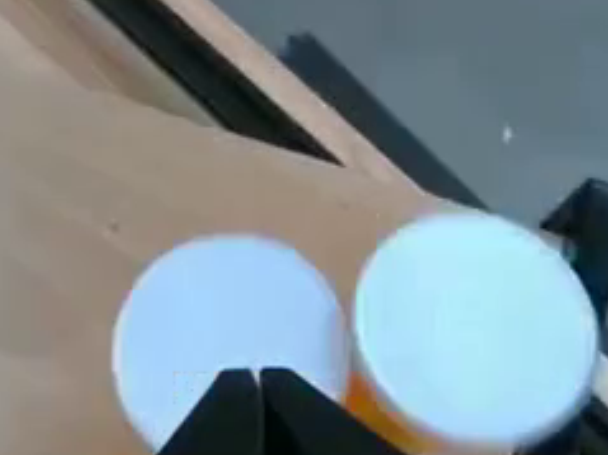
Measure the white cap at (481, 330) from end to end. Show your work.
True span: about 4.4 cm
Endpoints: (354, 330), (596, 330)
Span in the image = 596 - 354 = 242 px
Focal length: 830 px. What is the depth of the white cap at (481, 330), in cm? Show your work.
Distance = focal length * true span / span in the image = 830 * 4.4 / 242 = 15.1 cm
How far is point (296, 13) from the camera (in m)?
1.340
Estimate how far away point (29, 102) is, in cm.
23.8
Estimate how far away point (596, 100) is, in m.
1.290
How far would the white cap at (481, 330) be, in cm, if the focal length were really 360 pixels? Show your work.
Distance = focal length * true span / span in the image = 360 * 4.4 / 242 = 6.5 cm
